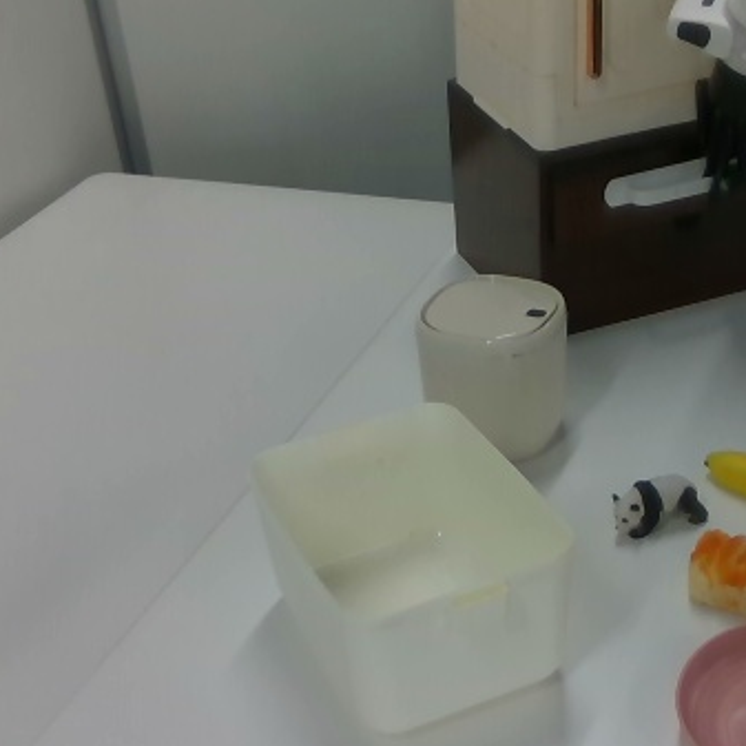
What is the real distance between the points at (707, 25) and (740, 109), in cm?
9.0
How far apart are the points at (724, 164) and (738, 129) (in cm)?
5.0
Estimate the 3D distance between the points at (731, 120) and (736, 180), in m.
0.06
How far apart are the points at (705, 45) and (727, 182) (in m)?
0.17
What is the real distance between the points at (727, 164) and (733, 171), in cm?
1.3
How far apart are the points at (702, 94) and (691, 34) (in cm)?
12.9
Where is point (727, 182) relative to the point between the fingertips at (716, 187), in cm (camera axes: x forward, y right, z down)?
-3.7, 0.4, 0.5
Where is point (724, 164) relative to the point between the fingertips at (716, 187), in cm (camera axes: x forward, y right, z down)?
-5.5, -0.2, -0.9
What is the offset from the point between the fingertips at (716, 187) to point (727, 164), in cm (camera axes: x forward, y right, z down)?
-5.9, -0.1, -0.8
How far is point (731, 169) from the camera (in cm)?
134.6
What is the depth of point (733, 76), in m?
1.24
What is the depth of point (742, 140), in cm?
130.2
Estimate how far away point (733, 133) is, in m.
1.30
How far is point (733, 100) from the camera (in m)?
1.26
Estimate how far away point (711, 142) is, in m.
1.36
